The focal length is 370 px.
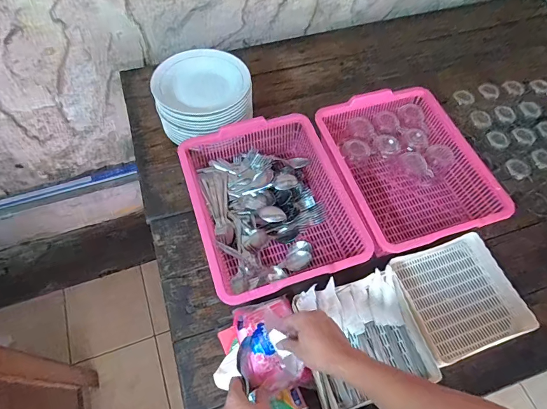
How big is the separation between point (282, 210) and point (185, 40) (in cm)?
66.1

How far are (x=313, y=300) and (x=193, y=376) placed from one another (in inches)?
10.34

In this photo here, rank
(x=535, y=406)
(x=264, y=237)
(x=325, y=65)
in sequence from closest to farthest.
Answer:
(x=264, y=237), (x=325, y=65), (x=535, y=406)

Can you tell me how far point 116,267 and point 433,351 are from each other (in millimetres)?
1249

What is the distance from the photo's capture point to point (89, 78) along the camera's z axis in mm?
1134

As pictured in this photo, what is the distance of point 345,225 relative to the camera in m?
0.78

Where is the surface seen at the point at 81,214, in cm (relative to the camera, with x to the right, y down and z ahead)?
(-81.3, 4.5, 156.9)

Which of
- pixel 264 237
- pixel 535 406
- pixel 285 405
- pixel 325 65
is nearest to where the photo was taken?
pixel 285 405

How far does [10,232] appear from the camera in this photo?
1.48m

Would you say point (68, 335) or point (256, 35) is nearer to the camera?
point (256, 35)

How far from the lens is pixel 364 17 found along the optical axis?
1262 mm

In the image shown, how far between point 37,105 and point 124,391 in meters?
0.98

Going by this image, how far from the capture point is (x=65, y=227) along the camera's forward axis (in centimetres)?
156.2

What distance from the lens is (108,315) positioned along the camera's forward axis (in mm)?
1414

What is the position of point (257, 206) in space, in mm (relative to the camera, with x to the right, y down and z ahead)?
(-36, 4, 823)

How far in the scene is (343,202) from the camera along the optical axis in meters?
0.77

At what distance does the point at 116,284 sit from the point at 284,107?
973 millimetres

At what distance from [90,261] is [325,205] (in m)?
1.09

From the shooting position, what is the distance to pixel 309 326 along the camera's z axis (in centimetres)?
57.1

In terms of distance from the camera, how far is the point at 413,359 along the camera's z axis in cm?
69.7

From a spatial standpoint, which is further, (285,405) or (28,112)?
(28,112)

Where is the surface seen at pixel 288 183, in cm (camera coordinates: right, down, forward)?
(3.4, -4.7, 83.9)

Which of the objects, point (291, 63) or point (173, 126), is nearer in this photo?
point (173, 126)
